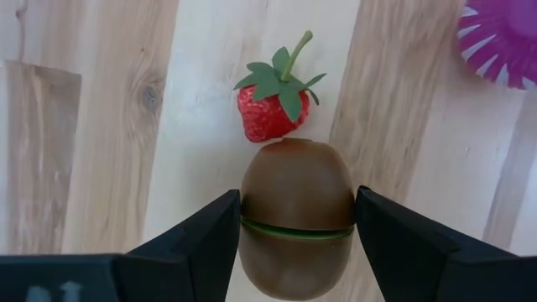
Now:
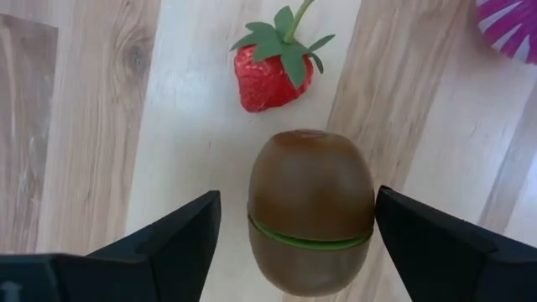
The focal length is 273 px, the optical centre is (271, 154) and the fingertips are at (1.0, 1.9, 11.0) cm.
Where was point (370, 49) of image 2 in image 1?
[362, 80]
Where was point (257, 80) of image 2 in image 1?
[258, 116]
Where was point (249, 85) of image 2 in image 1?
[251, 120]
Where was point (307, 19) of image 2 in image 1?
[302, 58]
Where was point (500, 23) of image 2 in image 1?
[480, 53]
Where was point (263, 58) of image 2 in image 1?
[263, 97]
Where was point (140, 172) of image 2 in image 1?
[154, 200]
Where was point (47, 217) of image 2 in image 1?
[69, 243]
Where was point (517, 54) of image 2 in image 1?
[498, 80]
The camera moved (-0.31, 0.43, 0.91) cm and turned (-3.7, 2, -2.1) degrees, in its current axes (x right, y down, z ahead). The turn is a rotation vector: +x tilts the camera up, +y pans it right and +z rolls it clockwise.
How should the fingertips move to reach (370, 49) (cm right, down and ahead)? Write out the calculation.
In image 1: (362, 80)
Lens distortion: small
With the camera's turn undone = (362, 80) rotated by (3.7, -2, 2.1) degrees = (356, 65)
Shift in y = 65 - 49 = 16 px
Pixels from centre = 65 - 154 = -89 px
Depth = (focal length * move down - pixels from centre * move ahead) / shift = (273 * 0.43 - (-89) * 0.91) / 16 = (117.39 - (-80.99)) / 16 = 198.38 / 16 = 12.4 cm
Right of the camera = (x - centre x) * depth / focal length = (370 - 271) * 12.4 / 273 = 4.5 cm
Down from the camera = (y - centre y) * depth / focal length = (49 - 154) * 12.4 / 273 = -4.8 cm
Offset = (right, down, depth) - fingertips = (4.5, -4.8, 12.4) - (1.0, 1.9, 11.0) = (3.5, -6.7, 1.4) cm
Is that point where the fingertips would close? no
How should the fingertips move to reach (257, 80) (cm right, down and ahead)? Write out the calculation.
In image 1: (258, 116)
Lens distortion: small
With the camera's turn undone = (258, 116) rotated by (3.7, -2, 2.1) degrees = (250, 97)
Shift in y = 97 - 80 = 17 px
Pixels from centre = 97 - 154 = -57 px
Depth = (focal length * move down - pixels from centre * move ahead) / shift = (273 * 0.43 - (-57) * 0.91) / 17 = (117.39 - (-51.87)) / 17 = 169.26 / 17 = 10.0 cm
Right of the camera = (x - centre x) * depth / focal length = (257 - 271) * 10.0 / 273 = -0.5 cm
Down from the camera = (y - centre y) * depth / focal length = (80 - 154) * 10.0 / 273 = -2.7 cm
Offset = (right, down, depth) - fingertips = (-0.5, -2.7, 10.0) - (1.0, 1.9, 11.0) = (-1.5, -4.6, -1.0) cm
Is that point where the fingertips would close? no
